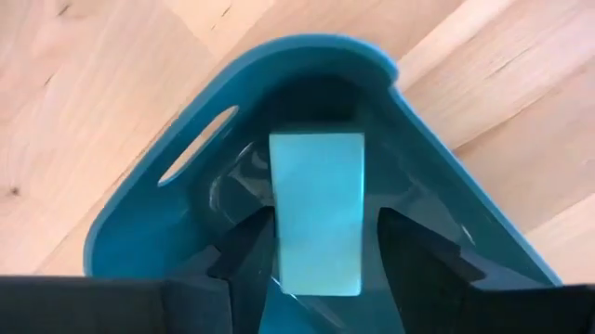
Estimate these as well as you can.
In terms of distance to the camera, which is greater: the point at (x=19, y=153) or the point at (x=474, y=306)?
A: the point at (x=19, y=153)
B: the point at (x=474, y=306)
A
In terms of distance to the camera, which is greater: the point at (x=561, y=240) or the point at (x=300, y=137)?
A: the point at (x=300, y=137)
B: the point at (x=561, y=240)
B
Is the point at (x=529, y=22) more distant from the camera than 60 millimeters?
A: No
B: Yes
B
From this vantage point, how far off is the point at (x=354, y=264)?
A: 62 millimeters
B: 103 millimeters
B
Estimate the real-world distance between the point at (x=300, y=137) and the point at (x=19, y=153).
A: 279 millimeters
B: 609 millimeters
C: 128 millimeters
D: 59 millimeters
C
